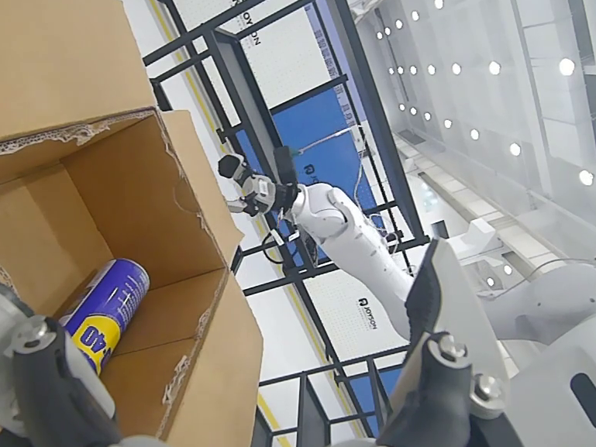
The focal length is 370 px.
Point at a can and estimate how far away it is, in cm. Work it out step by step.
Position in the image: (97, 321)
Edges: (82, 296), (128, 325)
Size in the image = √((128 − 82)² + (325 − 296)²) = 54 px
Actual size ≈ 5.6 cm
Depth = focal length × actual size ÷ size in the image = 370 × 5.6 ÷ 54 = 38.4 cm
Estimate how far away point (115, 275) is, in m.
0.42
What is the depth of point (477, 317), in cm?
9.4
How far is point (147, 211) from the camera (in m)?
0.49
